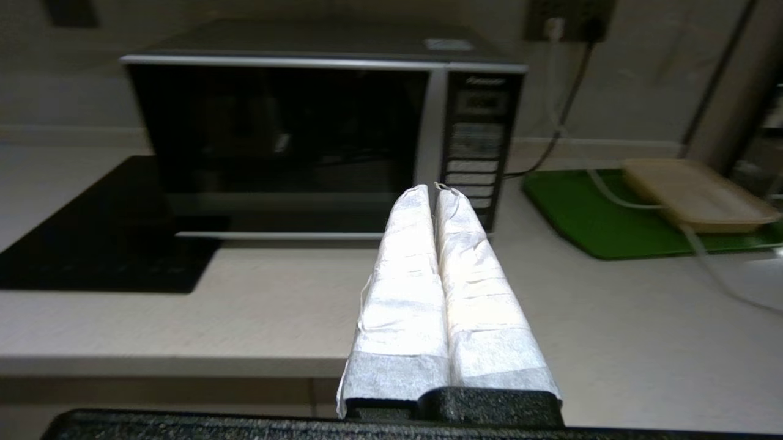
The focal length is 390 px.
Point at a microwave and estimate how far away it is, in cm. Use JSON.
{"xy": [308, 117], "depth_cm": 49.8}
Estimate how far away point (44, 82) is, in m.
0.879
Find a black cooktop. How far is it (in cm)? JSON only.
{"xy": [104, 246], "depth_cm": 61.0}
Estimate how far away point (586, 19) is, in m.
0.783
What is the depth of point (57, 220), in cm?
65.8
